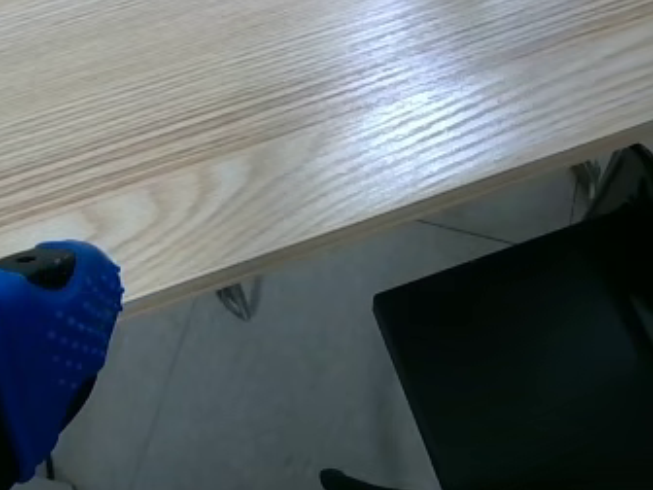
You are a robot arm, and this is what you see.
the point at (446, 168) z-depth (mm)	243
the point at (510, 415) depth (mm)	437
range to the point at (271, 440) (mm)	909
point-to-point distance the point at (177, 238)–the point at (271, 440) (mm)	712
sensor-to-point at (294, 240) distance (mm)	235
